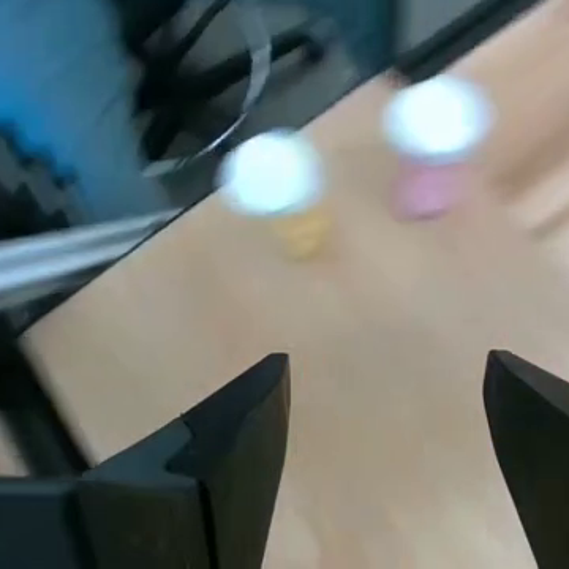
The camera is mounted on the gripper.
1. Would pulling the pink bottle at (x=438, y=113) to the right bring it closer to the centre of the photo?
no
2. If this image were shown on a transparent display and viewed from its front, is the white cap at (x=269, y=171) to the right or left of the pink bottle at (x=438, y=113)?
left
